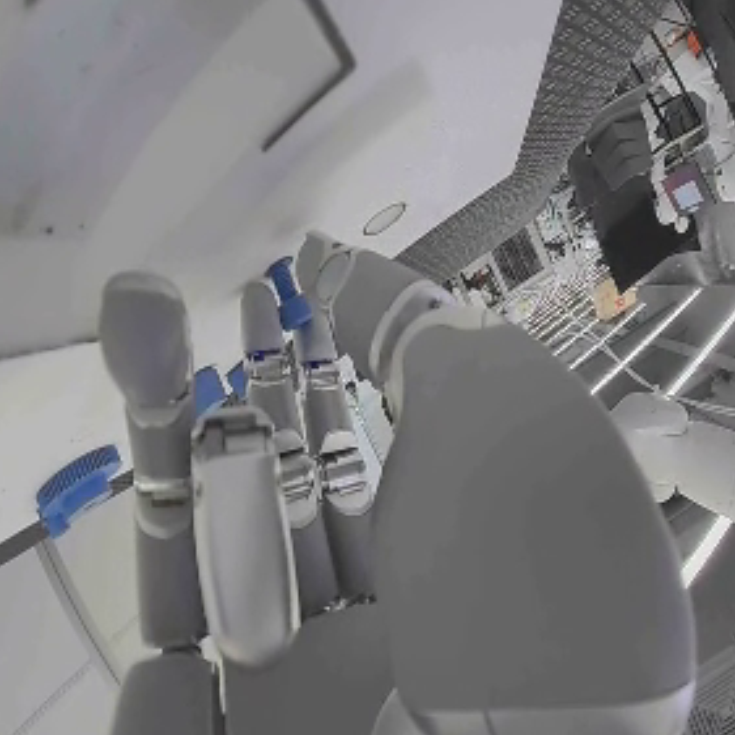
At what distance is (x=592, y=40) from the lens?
0.106m

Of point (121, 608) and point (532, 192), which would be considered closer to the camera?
point (532, 192)

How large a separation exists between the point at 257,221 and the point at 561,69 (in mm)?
142

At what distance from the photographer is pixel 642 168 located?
4.671 feet

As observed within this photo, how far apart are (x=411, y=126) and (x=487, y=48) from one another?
0.102 feet

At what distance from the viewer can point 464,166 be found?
0.162 meters

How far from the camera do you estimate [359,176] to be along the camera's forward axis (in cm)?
11.1

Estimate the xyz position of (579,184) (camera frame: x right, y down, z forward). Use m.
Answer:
(1.208, -0.877, 1.713)

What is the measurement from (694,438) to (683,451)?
2.1 centimetres

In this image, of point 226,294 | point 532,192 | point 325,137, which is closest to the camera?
point 325,137

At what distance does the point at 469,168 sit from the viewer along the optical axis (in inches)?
6.66

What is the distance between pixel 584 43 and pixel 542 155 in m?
0.140

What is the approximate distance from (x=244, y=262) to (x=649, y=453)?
19.69 inches

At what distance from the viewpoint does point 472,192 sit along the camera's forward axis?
0.212 metres

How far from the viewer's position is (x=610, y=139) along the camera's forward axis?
1.411 m

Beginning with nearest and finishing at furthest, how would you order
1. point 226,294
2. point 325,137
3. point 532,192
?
point 325,137
point 226,294
point 532,192

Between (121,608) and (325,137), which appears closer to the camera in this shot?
(325,137)

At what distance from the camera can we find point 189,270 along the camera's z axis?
0.089m

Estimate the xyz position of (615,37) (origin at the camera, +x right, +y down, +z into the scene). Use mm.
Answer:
(107, -122, 106)

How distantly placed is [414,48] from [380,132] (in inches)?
1.02

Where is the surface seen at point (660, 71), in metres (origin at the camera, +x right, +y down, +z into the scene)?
(1.784, -1.549, 1.430)

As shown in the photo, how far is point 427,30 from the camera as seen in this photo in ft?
0.222
